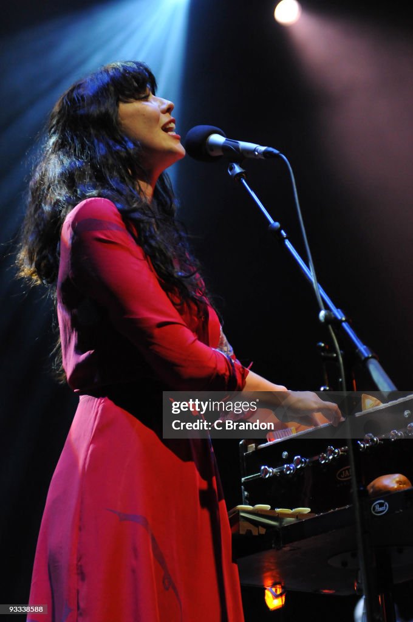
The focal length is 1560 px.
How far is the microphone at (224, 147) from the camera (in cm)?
337.5
